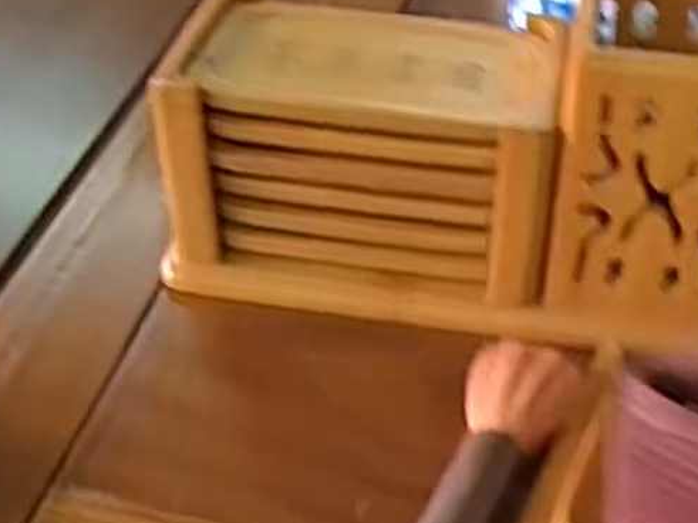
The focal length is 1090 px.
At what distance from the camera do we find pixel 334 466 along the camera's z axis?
0.318 metres

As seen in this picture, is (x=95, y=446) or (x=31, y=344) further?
(x=31, y=344)

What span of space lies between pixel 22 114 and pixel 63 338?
18.1 cm

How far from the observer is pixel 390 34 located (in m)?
0.354

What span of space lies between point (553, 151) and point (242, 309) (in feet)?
0.396

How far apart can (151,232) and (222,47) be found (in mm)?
83

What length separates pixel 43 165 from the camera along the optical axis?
486mm

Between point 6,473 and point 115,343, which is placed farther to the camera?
point 115,343

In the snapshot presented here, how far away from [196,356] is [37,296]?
0.211ft

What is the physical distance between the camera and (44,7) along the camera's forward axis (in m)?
0.564

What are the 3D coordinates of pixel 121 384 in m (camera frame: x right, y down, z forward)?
(-0.072, 0.039, 0.349)

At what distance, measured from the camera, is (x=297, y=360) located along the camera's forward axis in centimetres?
34.9

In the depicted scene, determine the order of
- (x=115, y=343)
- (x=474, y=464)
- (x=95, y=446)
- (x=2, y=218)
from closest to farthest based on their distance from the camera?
(x=474, y=464) → (x=95, y=446) → (x=115, y=343) → (x=2, y=218)

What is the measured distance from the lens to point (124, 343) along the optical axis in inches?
14.31

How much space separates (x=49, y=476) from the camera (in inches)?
12.59

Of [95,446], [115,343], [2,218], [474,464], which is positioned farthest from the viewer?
[2,218]

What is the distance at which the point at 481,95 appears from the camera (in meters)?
0.328

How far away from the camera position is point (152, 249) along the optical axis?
393mm

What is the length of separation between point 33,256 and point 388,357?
139 mm

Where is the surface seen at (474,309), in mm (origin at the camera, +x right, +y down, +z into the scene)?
(41, 16, 353)

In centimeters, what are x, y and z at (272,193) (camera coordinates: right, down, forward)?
(-2.5, -2.2, 35.5)

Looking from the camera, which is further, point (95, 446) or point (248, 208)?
point (248, 208)

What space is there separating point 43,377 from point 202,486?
0.071 metres
